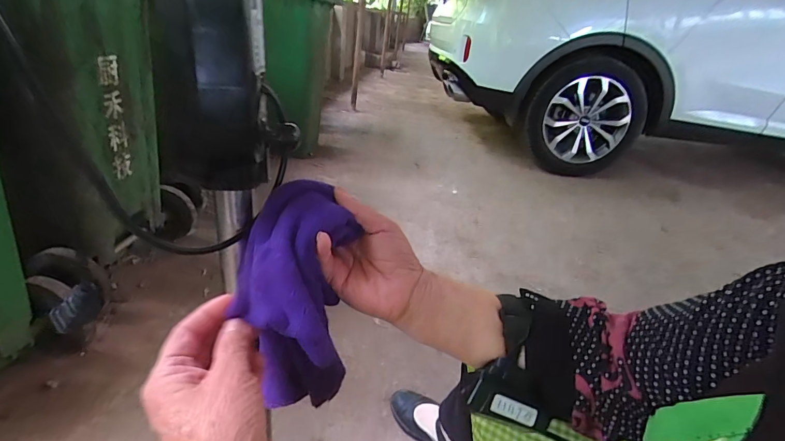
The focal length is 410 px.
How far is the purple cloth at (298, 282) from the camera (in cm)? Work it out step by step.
Edge pixels: (304, 179), (275, 408)
True span ≈ 18.4 cm
Span in pixels = √((304 - 275)² + (408 - 179)²) = 231 px
Depth = focal length · true span / span in pixels = 410 · 18.4 / 231 = 32.7 cm
